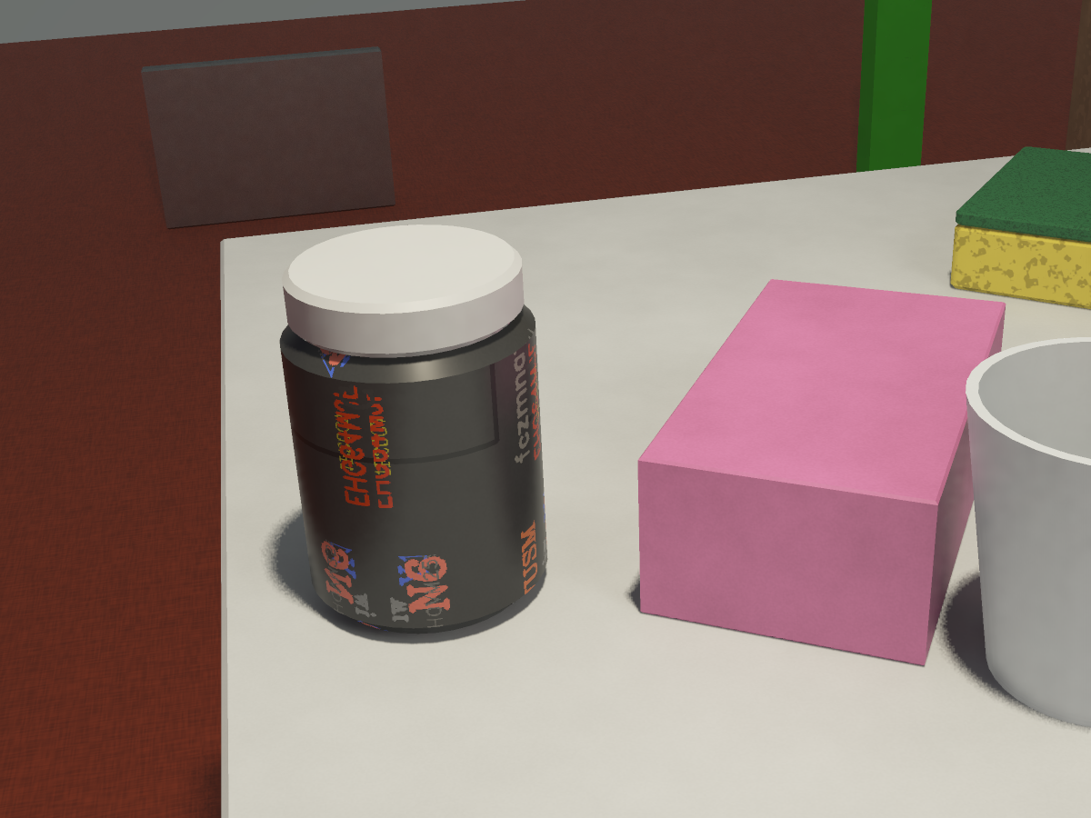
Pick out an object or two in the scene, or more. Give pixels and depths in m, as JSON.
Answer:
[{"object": "jar", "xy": [415, 424], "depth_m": 0.379}]

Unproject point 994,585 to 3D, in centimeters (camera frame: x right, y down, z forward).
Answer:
(11.3, 4.4, 36.8)

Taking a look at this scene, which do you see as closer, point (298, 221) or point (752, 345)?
point (752, 345)

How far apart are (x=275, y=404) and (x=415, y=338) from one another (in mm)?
197

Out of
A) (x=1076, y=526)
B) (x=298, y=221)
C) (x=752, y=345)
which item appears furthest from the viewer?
(x=298, y=221)

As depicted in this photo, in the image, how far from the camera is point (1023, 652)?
14.41 inches

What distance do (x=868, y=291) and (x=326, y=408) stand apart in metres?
0.21

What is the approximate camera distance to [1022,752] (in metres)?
0.36

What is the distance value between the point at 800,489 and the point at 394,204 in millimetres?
2519

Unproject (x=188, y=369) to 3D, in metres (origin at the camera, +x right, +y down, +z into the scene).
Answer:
(-0.530, -0.059, 2.177)

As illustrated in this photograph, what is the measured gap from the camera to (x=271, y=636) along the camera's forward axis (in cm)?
41.7

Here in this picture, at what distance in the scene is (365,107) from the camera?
2.75 meters

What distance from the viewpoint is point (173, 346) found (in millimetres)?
2258

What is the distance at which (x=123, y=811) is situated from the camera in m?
1.30

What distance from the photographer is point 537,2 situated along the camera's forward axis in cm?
468.7

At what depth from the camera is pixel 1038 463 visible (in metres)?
0.33

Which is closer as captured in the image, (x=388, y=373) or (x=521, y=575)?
(x=388, y=373)

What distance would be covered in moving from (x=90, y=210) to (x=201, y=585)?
4.906 feet
